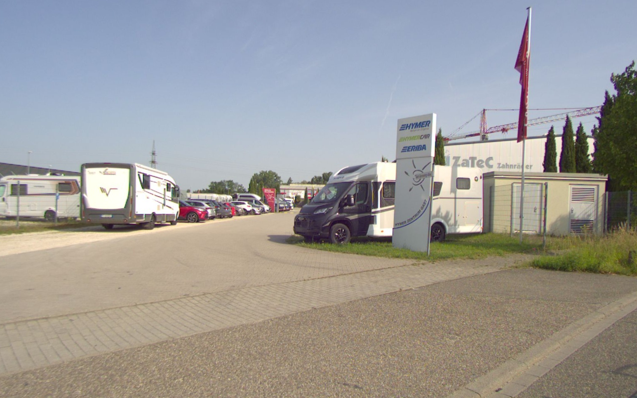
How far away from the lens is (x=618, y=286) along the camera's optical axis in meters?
7.97

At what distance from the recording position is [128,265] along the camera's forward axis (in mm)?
8047

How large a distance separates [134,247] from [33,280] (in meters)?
4.65

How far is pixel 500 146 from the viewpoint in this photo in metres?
45.8

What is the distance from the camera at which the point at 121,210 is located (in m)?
16.8

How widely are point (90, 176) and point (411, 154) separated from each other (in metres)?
13.2

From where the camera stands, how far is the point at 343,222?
1303cm

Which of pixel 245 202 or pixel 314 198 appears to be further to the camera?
pixel 245 202

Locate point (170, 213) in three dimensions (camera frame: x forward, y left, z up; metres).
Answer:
(21.87, 8.05, -0.76)

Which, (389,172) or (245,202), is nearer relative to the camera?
(389,172)

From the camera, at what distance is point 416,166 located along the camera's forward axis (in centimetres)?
1258

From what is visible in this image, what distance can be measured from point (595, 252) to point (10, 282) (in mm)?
13244

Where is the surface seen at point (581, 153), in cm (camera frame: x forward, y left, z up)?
(3180, -1973, 325)

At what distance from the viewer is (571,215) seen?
18588 millimetres

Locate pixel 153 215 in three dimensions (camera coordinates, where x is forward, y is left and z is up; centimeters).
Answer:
(1937, 797, -77)

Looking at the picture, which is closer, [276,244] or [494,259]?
[494,259]

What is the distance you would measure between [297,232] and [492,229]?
9748 millimetres

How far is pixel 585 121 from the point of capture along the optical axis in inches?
1269

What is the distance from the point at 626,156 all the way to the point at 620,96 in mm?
1764

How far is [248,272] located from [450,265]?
4709 mm

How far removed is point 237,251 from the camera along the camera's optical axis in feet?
34.9

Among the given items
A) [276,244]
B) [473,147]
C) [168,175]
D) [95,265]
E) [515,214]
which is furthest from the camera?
[473,147]

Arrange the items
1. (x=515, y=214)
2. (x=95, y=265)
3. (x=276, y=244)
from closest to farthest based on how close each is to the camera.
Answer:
(x=95, y=265) → (x=276, y=244) → (x=515, y=214)
